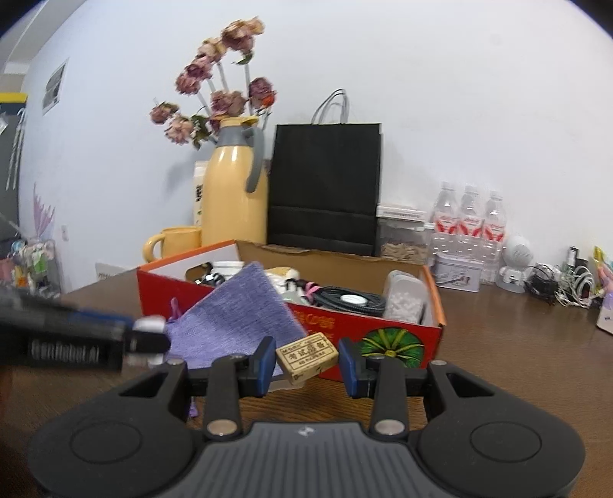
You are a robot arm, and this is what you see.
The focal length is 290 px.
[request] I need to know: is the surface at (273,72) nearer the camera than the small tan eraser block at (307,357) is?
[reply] no
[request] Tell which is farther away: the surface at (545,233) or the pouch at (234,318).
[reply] the surface at (545,233)
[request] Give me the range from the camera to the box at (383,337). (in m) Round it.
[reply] about 0.22 m
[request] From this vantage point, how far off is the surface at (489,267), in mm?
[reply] about 575 mm
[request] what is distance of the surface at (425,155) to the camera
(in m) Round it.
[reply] about 0.61 m
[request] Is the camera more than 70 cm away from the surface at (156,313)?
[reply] no
